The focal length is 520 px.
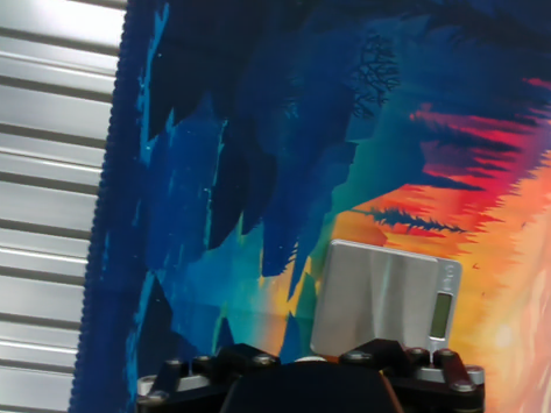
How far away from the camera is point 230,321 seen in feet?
1.446

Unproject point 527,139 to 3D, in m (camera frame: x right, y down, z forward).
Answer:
(0.218, -0.059, 0.444)

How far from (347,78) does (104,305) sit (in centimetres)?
27.2

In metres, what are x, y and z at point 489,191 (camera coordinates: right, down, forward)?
(0.185, -0.013, 0.445)

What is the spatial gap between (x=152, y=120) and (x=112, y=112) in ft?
0.101

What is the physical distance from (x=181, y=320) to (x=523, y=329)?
297 mm

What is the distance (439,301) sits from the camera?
0.437 m

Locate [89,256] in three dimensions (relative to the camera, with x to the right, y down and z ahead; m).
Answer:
(-0.149, 0.040, 0.435)

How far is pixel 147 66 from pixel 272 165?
0.411 feet

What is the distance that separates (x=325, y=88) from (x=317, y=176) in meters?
0.072

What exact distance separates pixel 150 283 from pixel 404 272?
0.687ft

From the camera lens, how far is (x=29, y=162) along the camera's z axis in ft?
1.409

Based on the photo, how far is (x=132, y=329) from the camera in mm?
438

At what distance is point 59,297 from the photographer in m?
0.435

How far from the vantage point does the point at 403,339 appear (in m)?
0.437

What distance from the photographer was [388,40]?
1.428ft

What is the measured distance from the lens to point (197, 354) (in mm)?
441

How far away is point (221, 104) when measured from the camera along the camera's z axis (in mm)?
433
